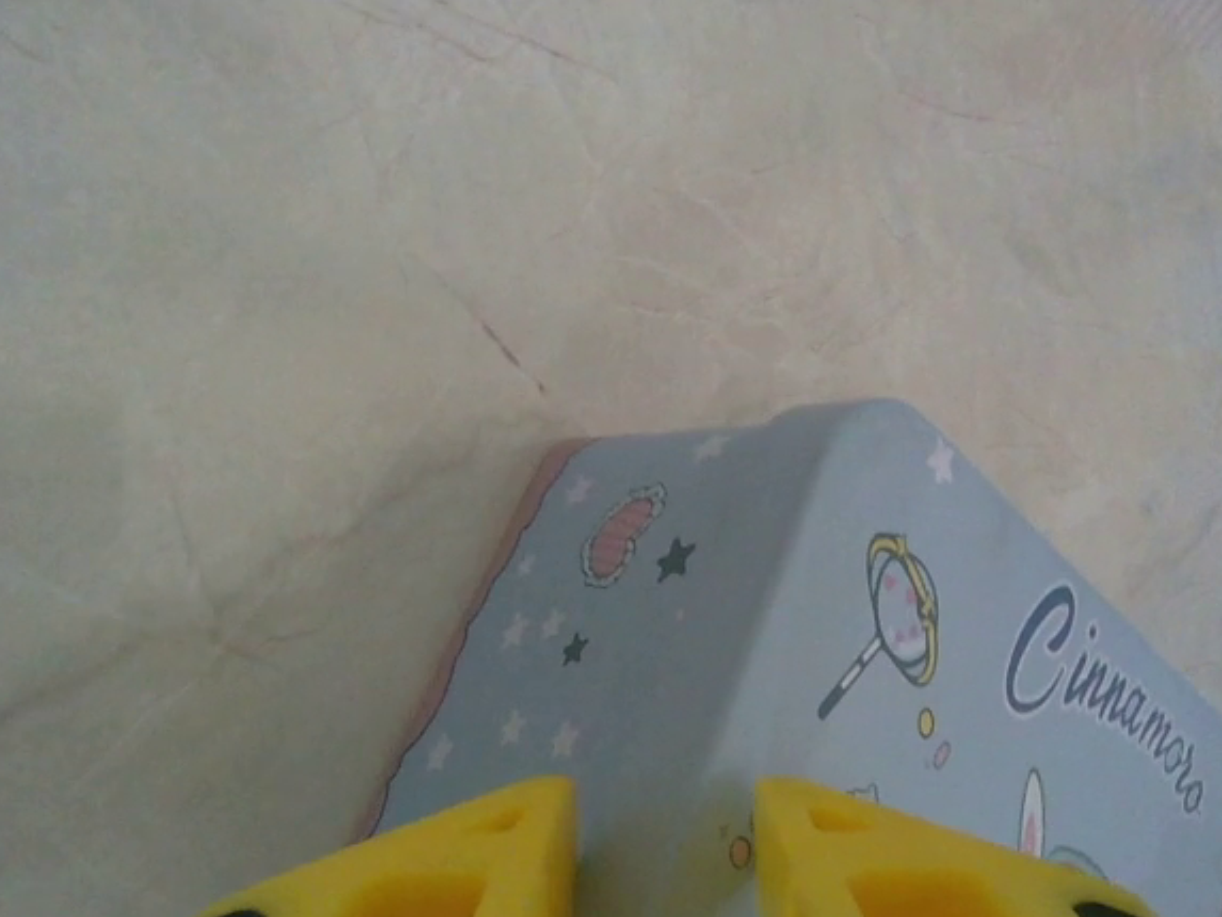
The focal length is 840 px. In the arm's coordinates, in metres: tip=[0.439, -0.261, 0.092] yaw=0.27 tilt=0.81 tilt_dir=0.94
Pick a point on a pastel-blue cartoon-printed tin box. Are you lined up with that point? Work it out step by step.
Pastel-blue cartoon-printed tin box: at (805, 596)
Where the gripper would land if lowered vertically: (664, 820)
Offset right in the image ≈ 0.016 m
Offset up in the image ≈ 0.025 m
Image right, in the arm's axes = (cos(yaw), sin(yaw)) = (cos(0.27), sin(0.27)) = (0.964, 0.267)
Image up, in the arm's axes = (-sin(yaw), cos(yaw)) = (-0.267, 0.964)
Move = offset right * image right + offset up * image up = 0.016 * (0.964, 0.267) + 0.025 * (-0.267, 0.964) = (0.009, 0.028) m
New position = tip + move = (0.439, -0.261) + (0.009, 0.028) = (0.448, -0.233) m
Length of the move = sqrt(0.009^2 + 0.028^2) = 0.029 m
Lined up (within 0.02 m)? 0.029 >= 0.02, so no
